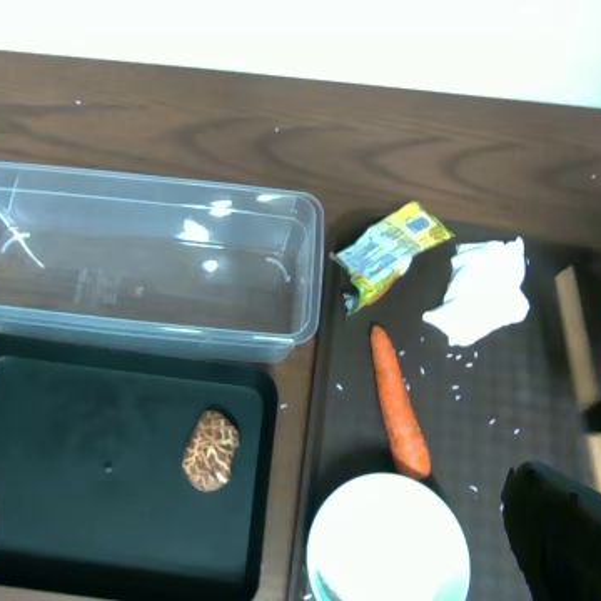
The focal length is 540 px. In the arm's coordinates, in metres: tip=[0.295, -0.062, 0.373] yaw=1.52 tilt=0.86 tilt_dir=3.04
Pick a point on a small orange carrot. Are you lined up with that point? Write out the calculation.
Small orange carrot: pixel (409, 451)
Where the gripper would land if it went straight down: (217, 522)
Offset right in the picture ≈ 0.154 m
Offset up in the picture ≈ 0.056 m
Picture right, in the arm's axes = (cos(yaw), sin(yaw)) = (cos(1.52), sin(1.52)) = (0.051, 0.999)
Picture up, in the arm's axes = (-sin(yaw), cos(yaw)) = (-0.999, 0.051)
Move = offset right × picture right + offset up × picture up = 0.154 × (0.051, 0.999) + 0.056 × (-0.999, 0.051) = (-0.048, 0.157) m
New position = tip + move = (0.295, -0.062) + (-0.048, 0.157) = (0.247, 0.095) m
Length of the move = √((-0.048)² + 0.157²) = 0.164 m
Lined up (within 0.02 m)? 0.164 ≥ 0.02, so no
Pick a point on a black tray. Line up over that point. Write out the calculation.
Black tray: pixel (69, 418)
Where the gripper would land if it went straight down: (217, 522)
Offset right in the picture ≈ -0.131 m
Offset up in the picture ≈ 0.082 m
Picture right, in the arm's axes = (cos(yaw), sin(yaw)) = (cos(1.52), sin(1.52)) = (0.051, 0.999)
Picture up, in the arm's axes = (-sin(yaw), cos(yaw)) = (-0.999, 0.051)
Move = offset right × picture right + offset up × picture up = -0.131 × (0.051, 0.999) + 0.082 × (-0.999, 0.051) = (-0.089, -0.127) m
New position = tip + move = (0.295, -0.062) + (-0.089, -0.127) = (0.206, -0.189) m
Length of the move = √((-0.089)² + (-0.127)²) = 0.155 m
Lined up to begin with (within 0.02 m)? 0.155 ≥ 0.02, so no
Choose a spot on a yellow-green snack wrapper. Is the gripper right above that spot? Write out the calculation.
Yellow-green snack wrapper: pixel (409, 232)
Where the gripper would land if it went straight down: (217, 522)
Offset right in the picture ≈ 0.169 m
Offset up in the picture ≈ 0.253 m
Picture right, in the arm's axes = (cos(yaw), sin(yaw)) = (cos(1.52), sin(1.52)) = (0.051, 0.999)
Picture up, in the arm's axes = (-sin(yaw), cos(yaw)) = (-0.999, 0.051)
Move = offset right × picture right + offset up × picture up = 0.169 × (0.051, 0.999) + 0.253 × (-0.999, 0.051) = (-0.244, 0.182) m
New position = tip + move = (0.295, -0.062) + (-0.244, 0.182) = (0.051, 0.120) m
Length of the move = √((-0.244)² + 0.182²) = 0.304 m
Lined up (within 0.02 m)? 0.304 ≥ 0.02, so no
